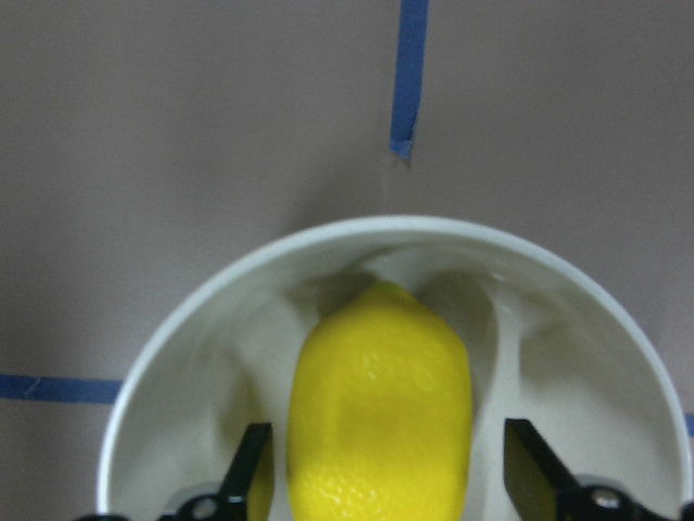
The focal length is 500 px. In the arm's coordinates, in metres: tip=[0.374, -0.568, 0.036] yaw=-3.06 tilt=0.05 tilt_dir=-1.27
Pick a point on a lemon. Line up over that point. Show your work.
Lemon: at (380, 429)
Spot straight below the gripper: (386, 442)
Error right in the picture ≈ -0.003 m
Error up in the picture ≈ 0.013 m
Picture right, in the arm's axes = (cos(yaw), sin(yaw)) = (cos(-3.06), sin(-3.06)) = (-0.997, -0.082)
Picture up, in the arm's axes = (-sin(yaw), cos(yaw)) = (0.082, -0.997)
Move = error right * picture right + error up * picture up = -0.003 * (-0.997, -0.082) + 0.013 * (0.082, -0.997) = (0.004, -0.013) m
New position = tip + move = (0.374, -0.568) + (0.004, -0.013) = (0.378, -0.581) m
Distance to move = sqrt(0.004^2 + (-0.013)^2) = 0.014 m
Lined up before moving (within 0.02 m)? 0.014 < 0.02, so yes
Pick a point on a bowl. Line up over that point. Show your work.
Bowl: at (562, 360)
Spot straight below the gripper: (386, 442)
Error right in the picture ≈ 0.059 m
Error up in the picture ≈ 0.023 m
Picture right, in the arm's axes = (cos(yaw), sin(yaw)) = (cos(-3.06), sin(-3.06)) = (-0.997, -0.082)
Picture up, in the arm's axes = (-sin(yaw), cos(yaw)) = (0.082, -0.997)
Move = error right * picture right + error up * picture up = 0.059 * (-0.997, -0.082) + 0.023 * (0.082, -0.997) = (-0.057, -0.028) m
New position = tip + move = (0.374, -0.568) + (-0.057, -0.028) = (0.317, -0.596) m
Distance to move = sqrt((-0.057)^2 + (-0.028)^2) = 0.064 m
Lined up before moving (within 0.02 m)? 0.064 >= 0.02, so no
